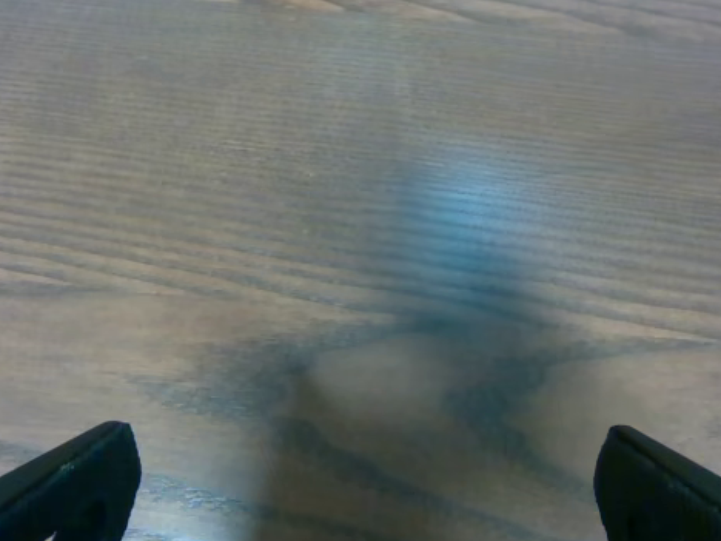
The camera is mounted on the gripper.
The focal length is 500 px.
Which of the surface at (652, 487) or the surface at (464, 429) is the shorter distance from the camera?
Closer: the surface at (652, 487)
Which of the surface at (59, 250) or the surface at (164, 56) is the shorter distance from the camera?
Closer: the surface at (59, 250)
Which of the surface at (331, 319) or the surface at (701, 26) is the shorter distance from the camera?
Closer: the surface at (331, 319)
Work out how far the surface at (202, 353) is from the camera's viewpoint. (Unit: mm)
It's roughly 201 millimetres from the lens.
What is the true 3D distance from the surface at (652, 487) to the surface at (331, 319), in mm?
About 144 millimetres.
